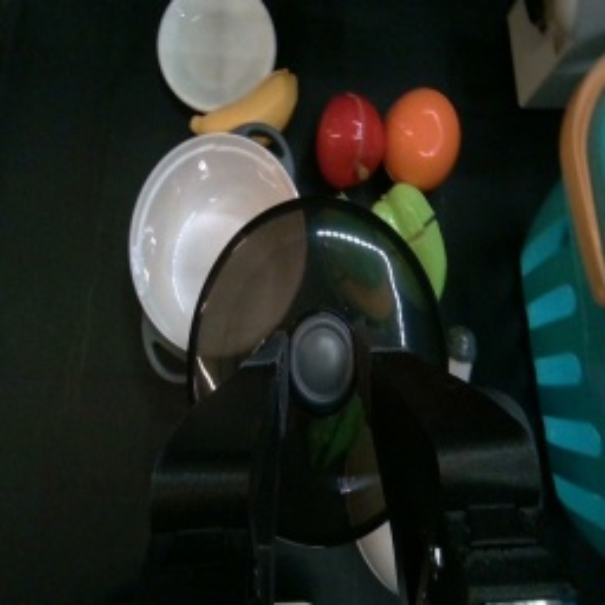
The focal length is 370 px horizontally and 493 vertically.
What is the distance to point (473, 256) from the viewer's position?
30.3cm

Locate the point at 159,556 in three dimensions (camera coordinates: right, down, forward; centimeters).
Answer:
(-2.7, 3.5, 6.7)

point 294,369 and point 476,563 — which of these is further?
point 294,369

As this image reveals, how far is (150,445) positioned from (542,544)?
25.1 cm

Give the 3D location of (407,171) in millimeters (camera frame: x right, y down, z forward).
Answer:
(76, -72, 274)

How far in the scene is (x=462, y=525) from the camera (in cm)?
6.9

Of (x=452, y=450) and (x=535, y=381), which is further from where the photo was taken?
(x=535, y=381)

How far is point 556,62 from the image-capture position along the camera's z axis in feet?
0.870

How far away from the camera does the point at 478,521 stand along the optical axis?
0.070m

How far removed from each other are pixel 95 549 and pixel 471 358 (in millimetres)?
263

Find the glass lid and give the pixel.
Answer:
(308, 332)

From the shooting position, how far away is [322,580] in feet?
0.825

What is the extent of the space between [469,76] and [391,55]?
0.238 feet

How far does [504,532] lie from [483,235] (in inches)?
10.76

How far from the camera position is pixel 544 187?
319mm

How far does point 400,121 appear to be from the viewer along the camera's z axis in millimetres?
271

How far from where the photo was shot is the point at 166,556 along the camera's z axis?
0.221 feet

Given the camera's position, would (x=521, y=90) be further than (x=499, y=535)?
Yes
